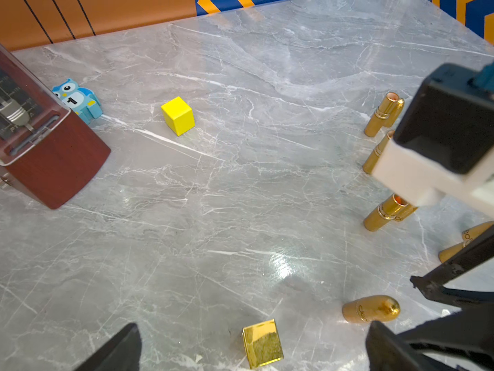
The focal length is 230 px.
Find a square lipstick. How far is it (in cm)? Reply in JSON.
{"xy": [262, 343], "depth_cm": 15.1}
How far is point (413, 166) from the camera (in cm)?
10.1
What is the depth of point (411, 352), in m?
0.076
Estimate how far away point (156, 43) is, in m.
0.411
